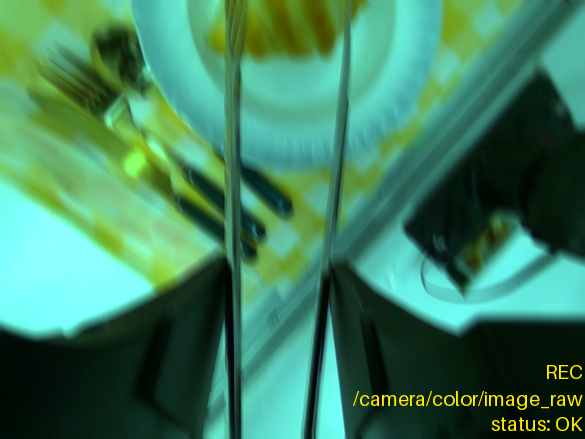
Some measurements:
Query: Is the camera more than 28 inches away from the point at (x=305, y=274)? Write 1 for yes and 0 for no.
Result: 0
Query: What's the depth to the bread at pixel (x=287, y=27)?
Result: 8.6 inches
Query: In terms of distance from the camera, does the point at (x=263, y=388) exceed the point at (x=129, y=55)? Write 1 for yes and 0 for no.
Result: 1
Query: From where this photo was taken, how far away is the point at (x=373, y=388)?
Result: 2.5 inches
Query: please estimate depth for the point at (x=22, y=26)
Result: 8.3 inches
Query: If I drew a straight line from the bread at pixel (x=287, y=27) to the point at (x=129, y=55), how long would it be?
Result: 4.0 inches
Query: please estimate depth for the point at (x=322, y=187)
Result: 11.7 inches
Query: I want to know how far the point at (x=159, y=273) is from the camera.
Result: 11.3 inches
